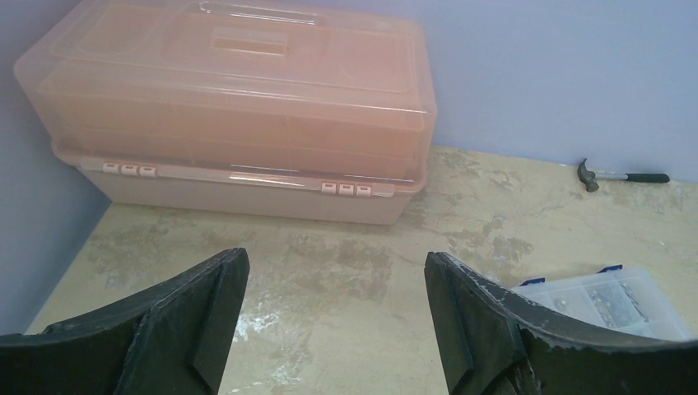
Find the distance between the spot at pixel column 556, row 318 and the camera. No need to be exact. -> 8 centimeters, roughly.
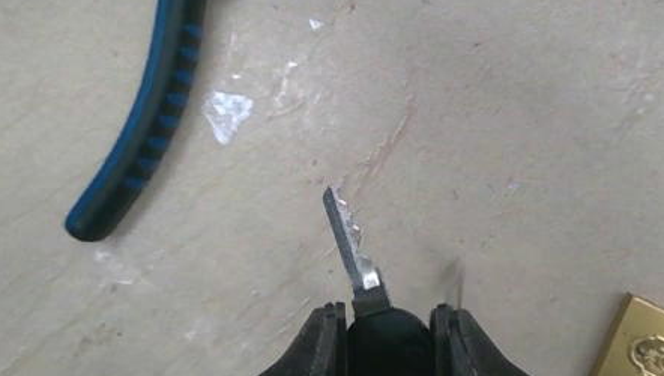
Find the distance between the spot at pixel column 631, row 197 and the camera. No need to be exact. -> 20 centimeters, roughly.
